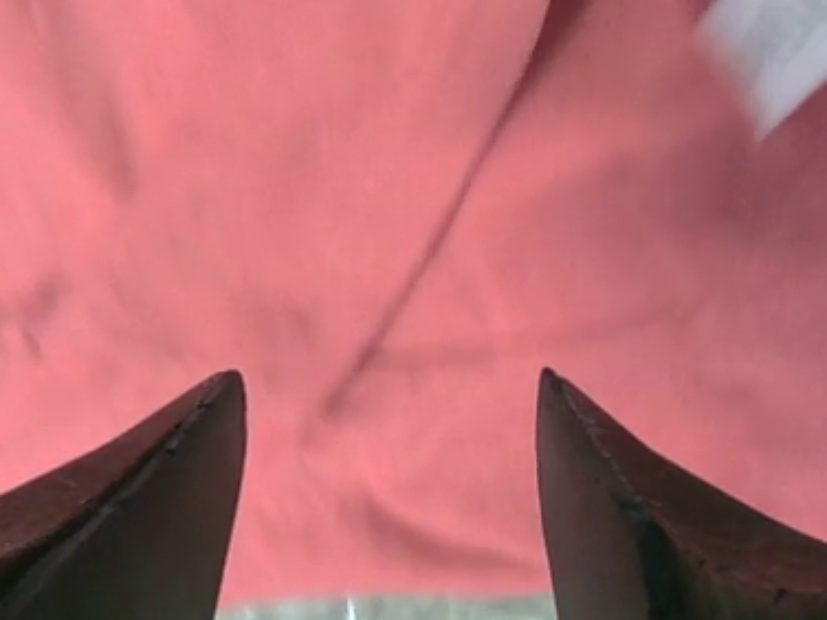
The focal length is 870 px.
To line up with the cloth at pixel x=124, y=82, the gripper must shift left.
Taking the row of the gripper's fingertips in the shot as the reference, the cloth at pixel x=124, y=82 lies above it.
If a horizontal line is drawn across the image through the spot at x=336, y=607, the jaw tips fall above it.
